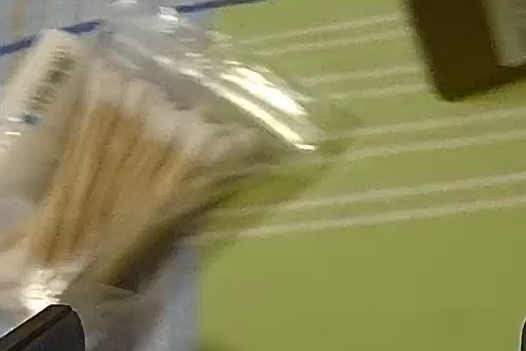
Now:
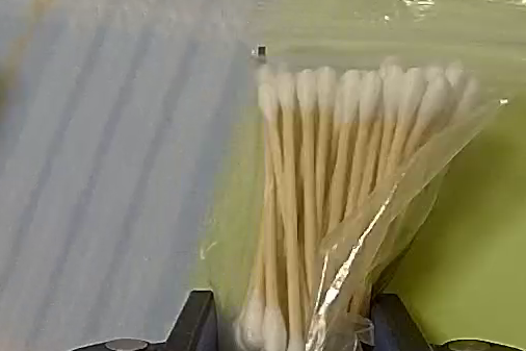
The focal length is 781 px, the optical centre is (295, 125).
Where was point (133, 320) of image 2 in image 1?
out of view
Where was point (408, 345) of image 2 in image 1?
on the gripper
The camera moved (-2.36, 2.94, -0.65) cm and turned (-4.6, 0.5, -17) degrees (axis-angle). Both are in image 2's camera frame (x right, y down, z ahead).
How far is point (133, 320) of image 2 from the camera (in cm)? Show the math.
Same point in image 1: out of view, so can't triangulate
Depth ≈ 17.8 cm
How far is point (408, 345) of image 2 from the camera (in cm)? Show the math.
Same point in image 1: it moves with the camera, so can't triangulate
Depth ≈ 10.7 cm
